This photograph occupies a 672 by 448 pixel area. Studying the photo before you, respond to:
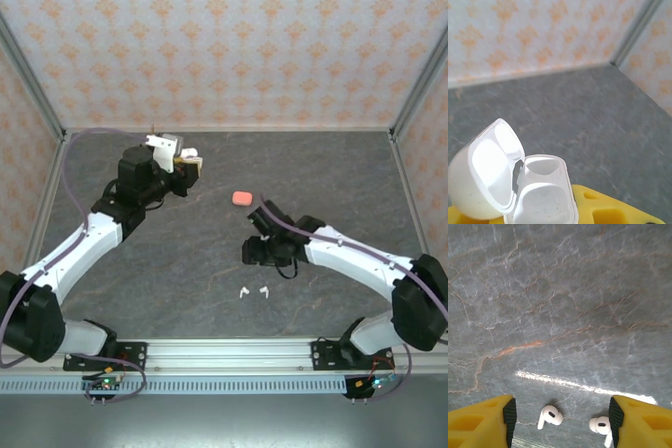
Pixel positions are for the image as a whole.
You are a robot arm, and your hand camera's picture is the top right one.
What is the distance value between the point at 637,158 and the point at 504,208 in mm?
496

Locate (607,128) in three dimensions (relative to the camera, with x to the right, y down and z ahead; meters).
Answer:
(0.115, 0.042, 0.548)

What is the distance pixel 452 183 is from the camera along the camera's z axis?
58 mm

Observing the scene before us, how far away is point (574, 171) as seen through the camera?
1.396 feet

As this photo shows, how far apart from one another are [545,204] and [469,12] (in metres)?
0.441

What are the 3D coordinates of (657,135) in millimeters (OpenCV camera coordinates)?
(255, 62, 603)

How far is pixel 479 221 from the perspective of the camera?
65mm

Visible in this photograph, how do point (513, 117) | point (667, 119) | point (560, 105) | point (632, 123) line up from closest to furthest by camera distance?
point (513, 117)
point (560, 105)
point (632, 123)
point (667, 119)

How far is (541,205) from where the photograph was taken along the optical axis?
0.068 metres

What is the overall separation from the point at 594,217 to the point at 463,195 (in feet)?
0.134

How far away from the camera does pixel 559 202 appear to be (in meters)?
0.069

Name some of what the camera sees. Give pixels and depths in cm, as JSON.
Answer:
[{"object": "white charging case", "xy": [541, 208], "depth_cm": 6.7}]

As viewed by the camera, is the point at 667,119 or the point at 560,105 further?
the point at 667,119

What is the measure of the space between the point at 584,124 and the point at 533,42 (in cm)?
24.6

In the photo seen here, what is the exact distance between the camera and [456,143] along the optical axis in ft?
1.227

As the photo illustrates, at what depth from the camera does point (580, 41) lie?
0.671 meters

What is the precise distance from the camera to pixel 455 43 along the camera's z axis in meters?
0.436

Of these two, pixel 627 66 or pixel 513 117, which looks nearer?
pixel 513 117
